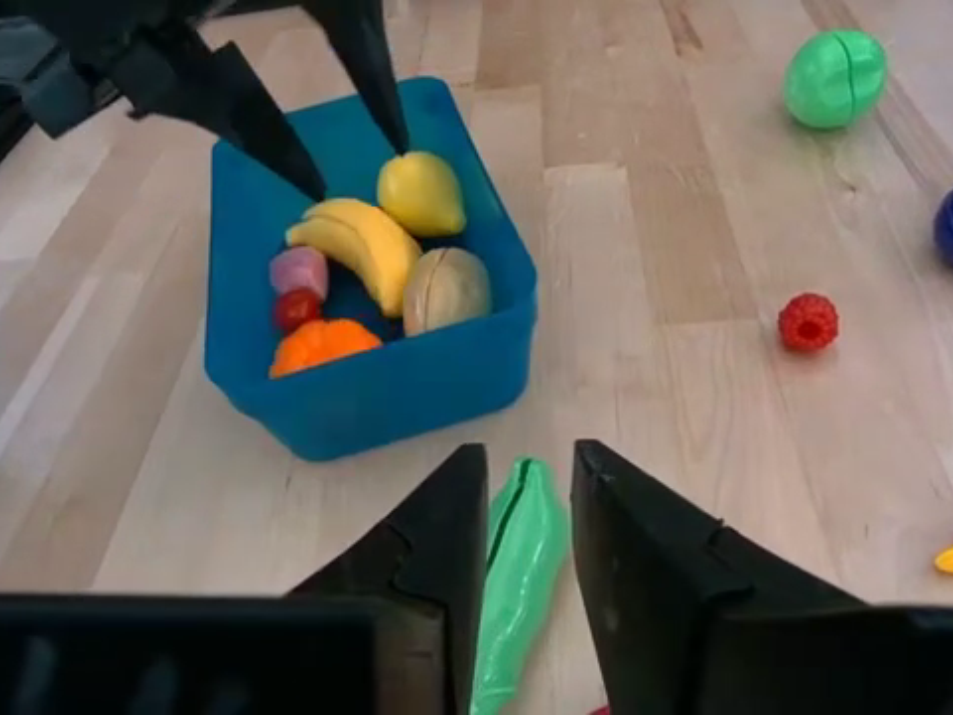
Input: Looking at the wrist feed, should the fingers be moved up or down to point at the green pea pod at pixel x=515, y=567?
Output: It's down.
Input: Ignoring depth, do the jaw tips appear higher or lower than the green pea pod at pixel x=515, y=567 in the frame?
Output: In the frame, the jaw tips appear higher than the green pea pod at pixel x=515, y=567.
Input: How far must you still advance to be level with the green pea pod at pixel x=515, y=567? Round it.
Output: Still 0.07 m.
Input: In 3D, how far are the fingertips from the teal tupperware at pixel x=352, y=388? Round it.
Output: approx 0.14 m
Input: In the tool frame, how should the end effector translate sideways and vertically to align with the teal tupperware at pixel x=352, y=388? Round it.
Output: Shift 0.05 m to the left and 0.03 m down.
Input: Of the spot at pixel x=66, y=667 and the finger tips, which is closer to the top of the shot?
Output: The finger tips are nearer the top of the shot than the spot at pixel x=66, y=667.
